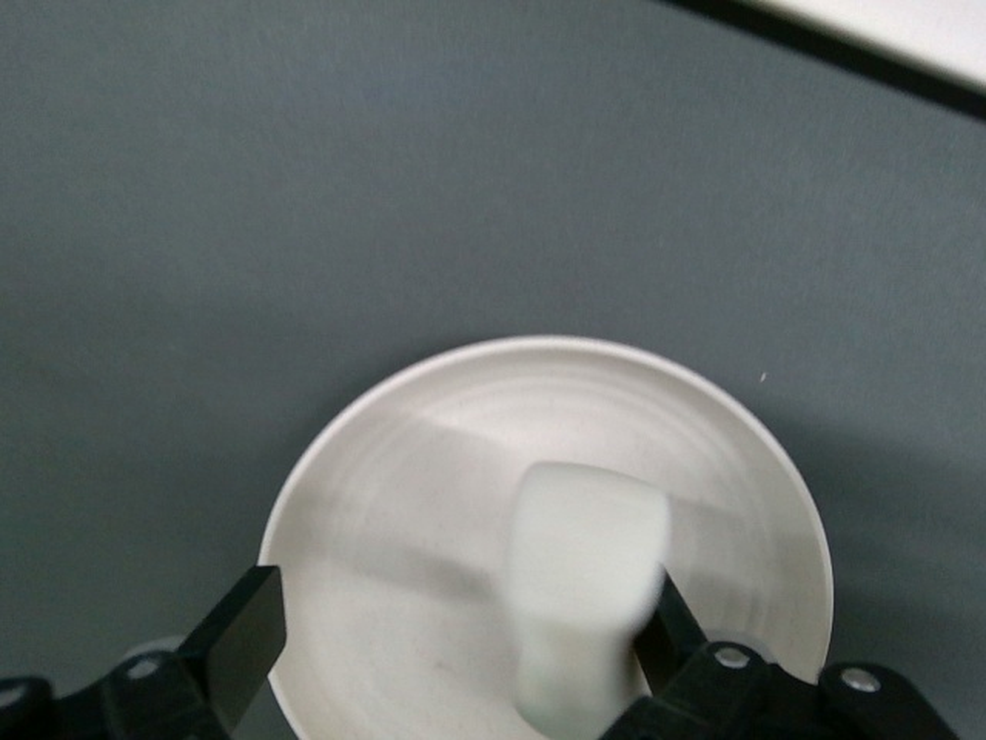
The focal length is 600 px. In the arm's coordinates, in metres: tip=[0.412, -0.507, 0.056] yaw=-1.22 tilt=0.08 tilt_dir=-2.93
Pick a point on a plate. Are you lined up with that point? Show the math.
Plate: at (384, 461)
Spot straight below the gripper: (472, 515)
Error right in the picture ≈ -0.031 m
Error up in the picture ≈ 0.024 m
Picture right, in the arm's axes = (cos(yaw), sin(yaw)) = (cos(-1.22), sin(-1.22)) = (0.344, -0.939)
Picture up, in the arm's axes = (-sin(yaw), cos(yaw)) = (0.939, 0.344)
Move = error right × picture right + error up × picture up = -0.031 × (0.344, -0.939) + 0.024 × (0.939, 0.344) = (0.012, 0.037) m
New position = tip + move = (0.412, -0.507) + (0.012, 0.037) = (0.424, -0.470) m
Distance to move = √(0.012² + 0.037²) = 0.039 m
Lined up (within 0.02 m)? 0.039 ≥ 0.02, so no
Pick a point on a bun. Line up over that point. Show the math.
Bun: at (584, 595)
Spot straight below the gripper: (472, 515)
Error right in the picture ≈ 0.031 m
Error up in the picture ≈ 0.015 m (measured in the arm's xy plane; from this camera angle, the point appears below the landing spot)
Picture right, in the arm's axes = (cos(yaw), sin(yaw)) = (cos(-1.22), sin(-1.22)) = (0.344, -0.939)
Picture up, in the arm's axes = (-sin(yaw), cos(yaw)) = (0.939, 0.344)
Move = error right × picture right + error up × picture up = 0.031 × (0.344, -0.939) + 0.015 × (0.939, 0.344) = (0.025, -0.024) m
New position = tip + move = (0.412, -0.507) + (0.025, -0.024) = (0.437, -0.531) m
Distance to move = √(0.025² + (-0.024)²) = 0.035 m
Lined up already (within 0.02 m)? 0.035 ≥ 0.02, so no
